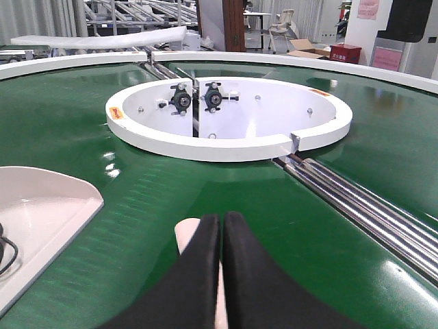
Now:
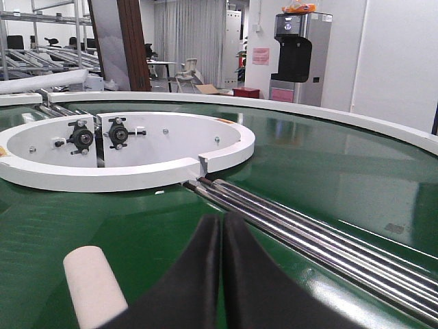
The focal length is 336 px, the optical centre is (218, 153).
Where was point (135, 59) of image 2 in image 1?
[232, 16]
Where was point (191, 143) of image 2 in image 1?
[282, 112]
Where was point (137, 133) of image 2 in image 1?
[230, 98]
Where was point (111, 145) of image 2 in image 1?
[206, 108]
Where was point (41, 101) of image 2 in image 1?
[146, 60]
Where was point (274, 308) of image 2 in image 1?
on the gripper
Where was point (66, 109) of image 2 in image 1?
[166, 68]
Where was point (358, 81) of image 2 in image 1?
out of view
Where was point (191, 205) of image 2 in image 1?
[278, 182]
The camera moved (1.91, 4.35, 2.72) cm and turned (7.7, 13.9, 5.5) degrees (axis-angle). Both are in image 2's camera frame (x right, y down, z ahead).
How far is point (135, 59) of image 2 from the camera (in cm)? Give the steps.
Same point in image 1: (232, 16)
Lens distortion: small
Corrected for the turn = (232, 16) rotated by (-7.7, -13.9, -5.5) degrees = (140, 67)
Shift in y = 67 - 59 = 8 px, too small to triangulate
Estimated depth ~ 201.5 cm
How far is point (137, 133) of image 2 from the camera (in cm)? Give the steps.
Same point in image 1: (230, 98)
Lens distortion: small
Corrected for the turn = (230, 98) rotated by (-7.7, -13.9, -5.5) degrees = (145, 146)
Shift in y = 146 - 133 = 13 px
Pixels from centre = 146 - 153 = -7 px
Depth = (focal length * move down - pixels from centre * move ahead) / shift = (336 * 4.35 - (-7) * 2.72) / 13 = (1461.6 - (-19.04)) / 13 = 1480.64 / 13 = 113.9 cm
